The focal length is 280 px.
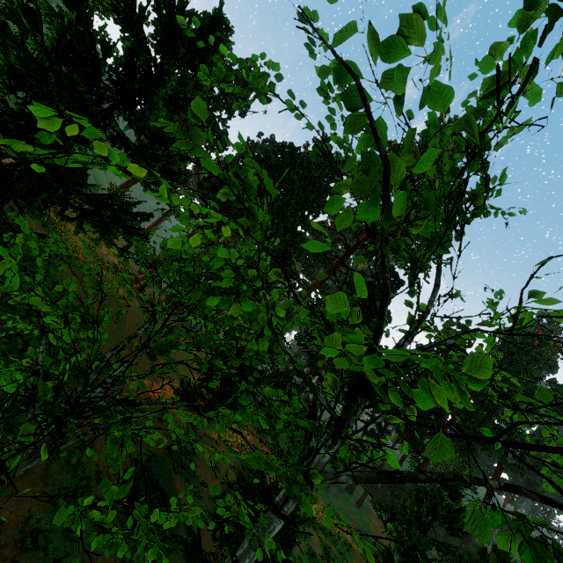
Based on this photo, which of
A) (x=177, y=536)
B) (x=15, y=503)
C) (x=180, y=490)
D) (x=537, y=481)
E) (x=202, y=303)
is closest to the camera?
(x=202, y=303)

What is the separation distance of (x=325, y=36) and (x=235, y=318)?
548 cm

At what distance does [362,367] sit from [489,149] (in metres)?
4.70

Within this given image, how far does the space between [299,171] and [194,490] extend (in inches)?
1578

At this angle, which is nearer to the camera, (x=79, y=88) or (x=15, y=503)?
(x=15, y=503)

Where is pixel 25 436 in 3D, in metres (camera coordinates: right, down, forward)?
(-2.11, 1.28, 2.33)

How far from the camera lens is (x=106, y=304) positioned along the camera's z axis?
66.2 ft

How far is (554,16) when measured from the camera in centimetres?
229

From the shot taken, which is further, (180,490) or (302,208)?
(302,208)

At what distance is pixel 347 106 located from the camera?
10.8 ft

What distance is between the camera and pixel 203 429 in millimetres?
5895

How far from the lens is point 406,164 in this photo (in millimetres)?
4625

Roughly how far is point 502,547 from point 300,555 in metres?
20.8

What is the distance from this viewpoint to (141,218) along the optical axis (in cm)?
1030

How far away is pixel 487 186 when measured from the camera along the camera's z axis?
19.9ft

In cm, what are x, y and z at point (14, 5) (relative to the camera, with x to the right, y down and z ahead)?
(-635, -656, 670)

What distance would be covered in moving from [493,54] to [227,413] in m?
5.44

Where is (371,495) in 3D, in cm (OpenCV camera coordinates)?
(1883, 4473, 5878)

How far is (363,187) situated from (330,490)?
47451mm

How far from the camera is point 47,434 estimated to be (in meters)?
2.25

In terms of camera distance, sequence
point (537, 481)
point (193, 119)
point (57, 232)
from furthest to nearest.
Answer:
1. point (537, 481)
2. point (57, 232)
3. point (193, 119)

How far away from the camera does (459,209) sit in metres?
3.98
